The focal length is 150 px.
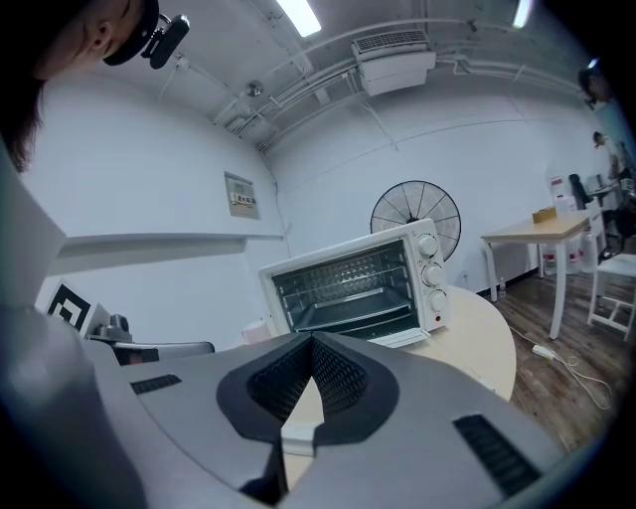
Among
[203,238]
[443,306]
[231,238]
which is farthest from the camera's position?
[231,238]

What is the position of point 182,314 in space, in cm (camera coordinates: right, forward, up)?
(-93.5, 81.3, -40.1)

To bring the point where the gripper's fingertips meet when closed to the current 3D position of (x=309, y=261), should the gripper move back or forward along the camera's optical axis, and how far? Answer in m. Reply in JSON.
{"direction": "forward", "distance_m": 0.221}

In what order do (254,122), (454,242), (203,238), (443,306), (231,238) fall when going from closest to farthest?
1. (443,306)
2. (454,242)
3. (203,238)
4. (231,238)
5. (254,122)

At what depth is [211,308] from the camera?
1.03 metres

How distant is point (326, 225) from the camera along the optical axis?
1.86 m

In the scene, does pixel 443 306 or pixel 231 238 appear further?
pixel 231 238

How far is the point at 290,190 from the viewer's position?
2038 mm

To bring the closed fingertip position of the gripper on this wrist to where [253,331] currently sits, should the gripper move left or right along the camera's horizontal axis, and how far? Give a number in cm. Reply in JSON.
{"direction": "left", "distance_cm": 19.5}

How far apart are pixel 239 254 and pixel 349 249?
1.40m

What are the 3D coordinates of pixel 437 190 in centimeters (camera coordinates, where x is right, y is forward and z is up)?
(99.4, 95.5, 54.7)

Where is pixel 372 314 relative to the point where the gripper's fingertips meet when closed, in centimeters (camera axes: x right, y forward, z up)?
(14.2, 22.2, -8.1)

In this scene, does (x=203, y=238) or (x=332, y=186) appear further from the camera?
(x=332, y=186)

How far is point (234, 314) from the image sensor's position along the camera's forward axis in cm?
119.7

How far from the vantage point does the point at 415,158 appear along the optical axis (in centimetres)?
137.6

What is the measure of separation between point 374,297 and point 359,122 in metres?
2.28

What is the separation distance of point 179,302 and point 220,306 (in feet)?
1.12

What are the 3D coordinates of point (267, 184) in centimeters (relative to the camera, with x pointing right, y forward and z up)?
(-69.3, 201.3, 107.5)

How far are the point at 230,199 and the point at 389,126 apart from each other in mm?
2120

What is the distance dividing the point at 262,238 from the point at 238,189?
63.2 cm

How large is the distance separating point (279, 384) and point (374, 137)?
7.567 feet

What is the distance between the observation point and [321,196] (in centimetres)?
187.1

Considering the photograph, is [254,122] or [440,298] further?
[254,122]

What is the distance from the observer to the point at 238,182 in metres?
1.53

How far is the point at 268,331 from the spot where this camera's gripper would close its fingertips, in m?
0.47

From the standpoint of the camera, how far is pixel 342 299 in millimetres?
543

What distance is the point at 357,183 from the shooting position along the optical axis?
1.68m
